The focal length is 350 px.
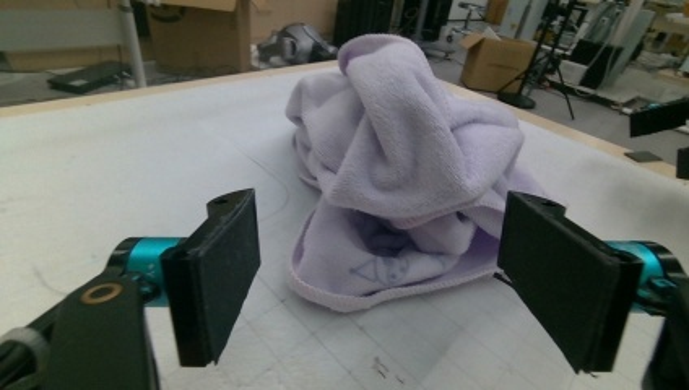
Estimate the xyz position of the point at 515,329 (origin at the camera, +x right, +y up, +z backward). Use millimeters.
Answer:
(89, -70, -182)

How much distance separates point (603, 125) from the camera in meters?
2.393

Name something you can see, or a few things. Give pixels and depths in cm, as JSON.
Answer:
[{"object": "lilac towel", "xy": [407, 163], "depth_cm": 15.0}]

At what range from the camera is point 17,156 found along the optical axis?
0.247m

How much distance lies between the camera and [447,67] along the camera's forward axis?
302.6cm

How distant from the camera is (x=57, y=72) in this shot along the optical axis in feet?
6.252

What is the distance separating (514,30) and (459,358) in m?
4.058

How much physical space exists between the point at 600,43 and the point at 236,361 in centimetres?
363.2

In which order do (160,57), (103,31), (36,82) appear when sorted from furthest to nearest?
(160,57)
(36,82)
(103,31)

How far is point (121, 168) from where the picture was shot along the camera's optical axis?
0.822 ft

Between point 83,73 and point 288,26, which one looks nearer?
point 83,73

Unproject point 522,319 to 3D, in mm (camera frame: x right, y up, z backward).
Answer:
(95, -66, -187)

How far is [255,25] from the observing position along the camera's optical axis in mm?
2520

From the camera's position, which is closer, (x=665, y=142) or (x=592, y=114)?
(x=665, y=142)

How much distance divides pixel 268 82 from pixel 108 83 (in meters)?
1.898

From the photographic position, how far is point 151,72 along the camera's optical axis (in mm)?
2102

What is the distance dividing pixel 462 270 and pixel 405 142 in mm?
92

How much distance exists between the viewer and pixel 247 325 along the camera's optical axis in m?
0.164
